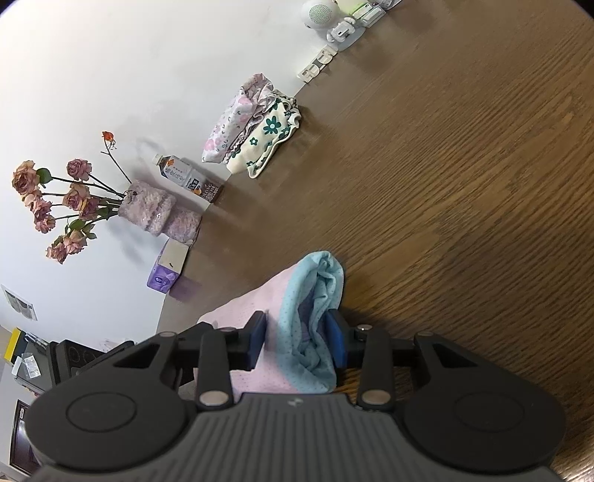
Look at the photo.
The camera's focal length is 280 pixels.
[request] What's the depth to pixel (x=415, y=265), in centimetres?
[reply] 14.1 centimetres
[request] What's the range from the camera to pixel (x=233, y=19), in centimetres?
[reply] 45.6 centimetres
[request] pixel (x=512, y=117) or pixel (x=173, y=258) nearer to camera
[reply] pixel (x=512, y=117)
